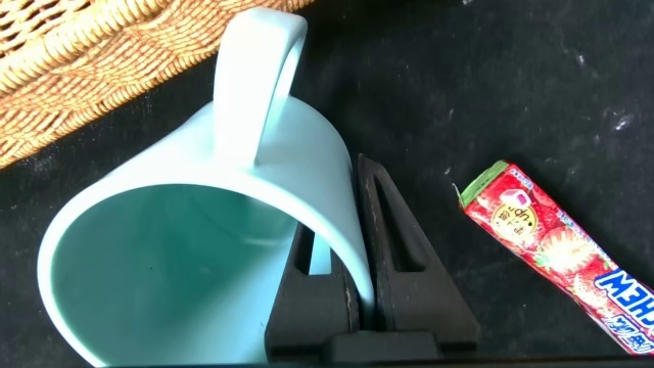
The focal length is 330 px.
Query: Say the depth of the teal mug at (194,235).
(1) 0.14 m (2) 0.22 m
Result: (1)
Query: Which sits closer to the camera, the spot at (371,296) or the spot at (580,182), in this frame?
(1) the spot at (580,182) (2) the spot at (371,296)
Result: (2)
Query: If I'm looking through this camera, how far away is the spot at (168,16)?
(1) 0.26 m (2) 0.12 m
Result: (2)
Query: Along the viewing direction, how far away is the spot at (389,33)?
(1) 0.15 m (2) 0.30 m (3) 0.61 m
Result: (1)
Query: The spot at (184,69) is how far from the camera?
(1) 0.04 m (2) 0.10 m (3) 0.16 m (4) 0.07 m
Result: (3)
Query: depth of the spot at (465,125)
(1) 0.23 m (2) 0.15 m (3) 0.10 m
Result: (2)
